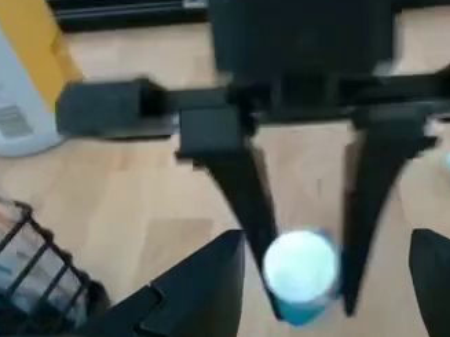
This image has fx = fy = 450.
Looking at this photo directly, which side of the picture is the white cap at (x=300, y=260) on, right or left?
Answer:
right
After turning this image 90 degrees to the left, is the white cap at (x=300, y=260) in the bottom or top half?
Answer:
top
